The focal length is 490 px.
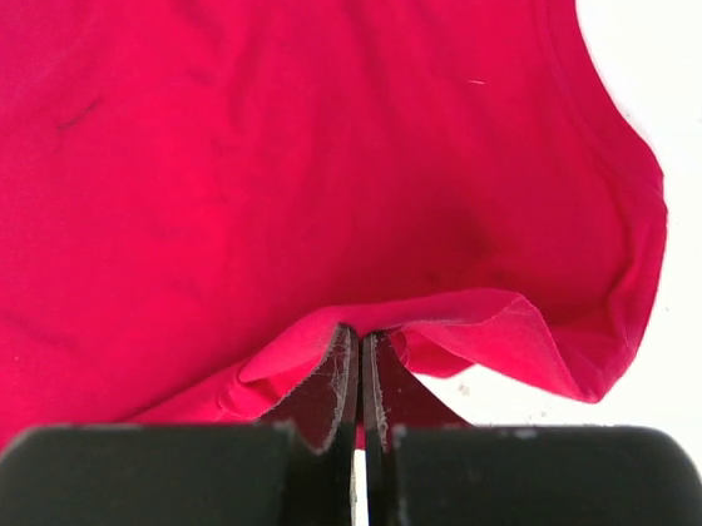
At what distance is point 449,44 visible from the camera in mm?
268

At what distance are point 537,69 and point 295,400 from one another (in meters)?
0.241

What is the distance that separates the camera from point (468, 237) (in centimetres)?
27.8

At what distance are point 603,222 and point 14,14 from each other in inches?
15.31

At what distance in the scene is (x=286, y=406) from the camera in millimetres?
86

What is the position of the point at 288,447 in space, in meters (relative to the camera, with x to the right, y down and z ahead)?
(-0.005, 0.014, 0.037)

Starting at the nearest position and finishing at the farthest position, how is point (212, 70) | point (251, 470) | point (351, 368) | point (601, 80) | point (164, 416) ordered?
point (251, 470), point (351, 368), point (601, 80), point (212, 70), point (164, 416)

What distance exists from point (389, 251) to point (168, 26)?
0.193 meters

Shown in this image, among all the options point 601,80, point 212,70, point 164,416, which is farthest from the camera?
point 164,416

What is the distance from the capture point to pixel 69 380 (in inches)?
13.84

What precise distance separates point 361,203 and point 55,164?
21.2cm

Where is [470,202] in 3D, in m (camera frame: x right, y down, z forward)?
(0.068, -0.034, 0.275)

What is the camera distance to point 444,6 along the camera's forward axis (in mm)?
266

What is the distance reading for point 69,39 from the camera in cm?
32.0

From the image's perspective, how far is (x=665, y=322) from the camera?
26.1cm

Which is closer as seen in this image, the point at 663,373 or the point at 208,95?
the point at 663,373

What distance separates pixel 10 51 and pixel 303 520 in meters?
0.396

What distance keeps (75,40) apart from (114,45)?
2.8 centimetres

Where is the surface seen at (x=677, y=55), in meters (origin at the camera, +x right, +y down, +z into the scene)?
(0.168, -0.107, 0.245)

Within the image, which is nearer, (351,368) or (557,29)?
(351,368)

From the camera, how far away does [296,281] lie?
0.304 m

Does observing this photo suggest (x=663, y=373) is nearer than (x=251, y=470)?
No

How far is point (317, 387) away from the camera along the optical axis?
9.5 cm
